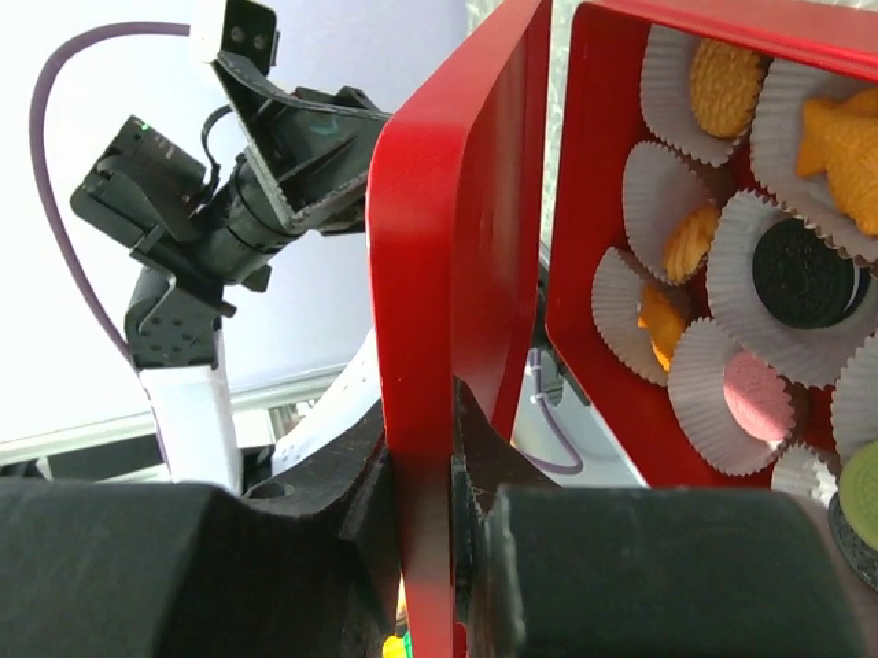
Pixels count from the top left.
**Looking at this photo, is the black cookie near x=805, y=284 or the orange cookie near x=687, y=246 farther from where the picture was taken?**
orange cookie

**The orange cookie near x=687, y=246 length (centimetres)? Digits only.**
3.8

